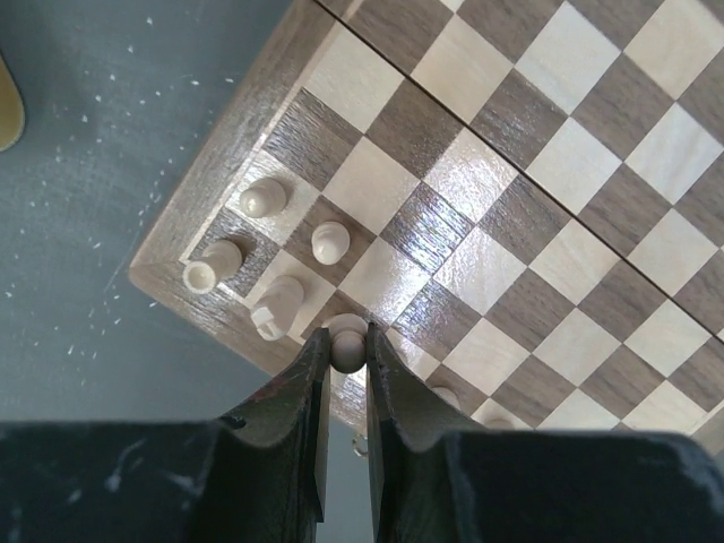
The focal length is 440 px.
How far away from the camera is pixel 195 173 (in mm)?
187

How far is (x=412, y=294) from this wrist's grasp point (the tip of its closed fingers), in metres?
0.059

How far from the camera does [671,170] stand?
0.605 feet

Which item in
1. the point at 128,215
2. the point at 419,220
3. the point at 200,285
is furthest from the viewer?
the point at 128,215

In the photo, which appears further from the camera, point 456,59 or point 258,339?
point 258,339

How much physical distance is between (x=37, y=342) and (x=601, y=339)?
0.949ft

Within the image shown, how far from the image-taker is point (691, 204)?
0.618 feet

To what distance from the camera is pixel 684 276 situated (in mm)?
197

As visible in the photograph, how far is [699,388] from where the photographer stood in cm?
21.3

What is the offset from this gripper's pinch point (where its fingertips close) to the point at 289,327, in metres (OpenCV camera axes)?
(-0.024, 0.000, 0.023)

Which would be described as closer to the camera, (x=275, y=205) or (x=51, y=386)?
(x=275, y=205)

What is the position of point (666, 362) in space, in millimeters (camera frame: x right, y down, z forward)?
(146, 42, 209)

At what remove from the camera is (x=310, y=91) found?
177mm

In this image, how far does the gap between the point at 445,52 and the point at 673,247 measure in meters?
0.131

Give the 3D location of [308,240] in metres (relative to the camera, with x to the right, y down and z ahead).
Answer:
(-0.023, -0.015, 0.194)

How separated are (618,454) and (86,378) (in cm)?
27.5

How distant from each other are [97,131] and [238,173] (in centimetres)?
7.9

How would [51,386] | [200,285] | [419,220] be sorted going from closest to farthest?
1. [200,285]
2. [419,220]
3. [51,386]

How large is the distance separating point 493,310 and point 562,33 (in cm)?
11.6

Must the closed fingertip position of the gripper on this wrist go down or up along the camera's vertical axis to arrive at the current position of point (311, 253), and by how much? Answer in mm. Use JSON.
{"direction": "up", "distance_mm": 30}

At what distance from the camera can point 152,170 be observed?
21.1cm

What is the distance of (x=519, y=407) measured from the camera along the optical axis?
217mm

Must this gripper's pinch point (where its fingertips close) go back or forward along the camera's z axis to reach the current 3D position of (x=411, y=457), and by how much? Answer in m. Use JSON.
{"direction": "back", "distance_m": 0.105}

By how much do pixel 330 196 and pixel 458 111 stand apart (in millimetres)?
62

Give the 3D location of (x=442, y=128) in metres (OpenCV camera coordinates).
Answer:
(0.033, -0.060, 0.180)

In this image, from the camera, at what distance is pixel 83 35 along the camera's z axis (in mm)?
195

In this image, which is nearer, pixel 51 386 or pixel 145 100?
pixel 145 100
